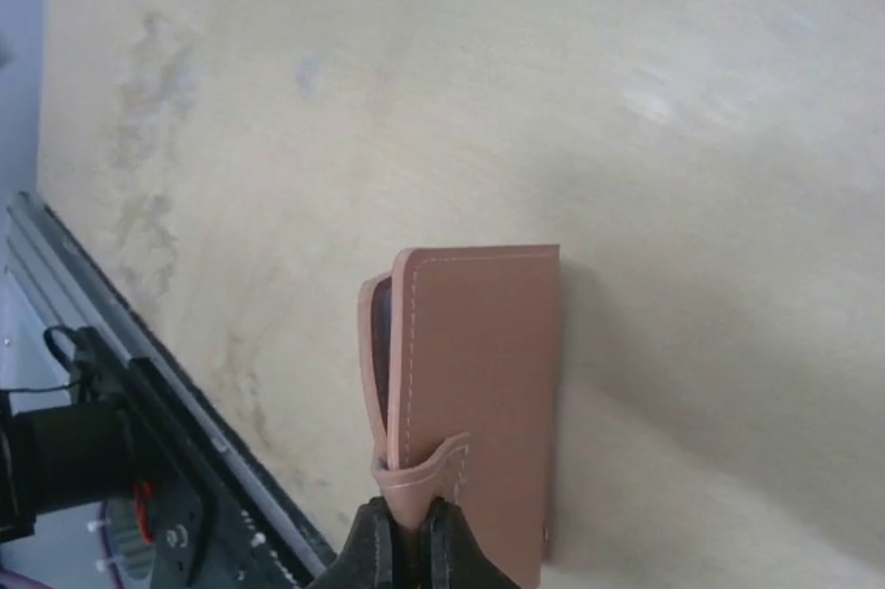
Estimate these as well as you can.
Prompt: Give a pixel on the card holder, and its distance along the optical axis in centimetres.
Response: [482, 382], 16 centimetres

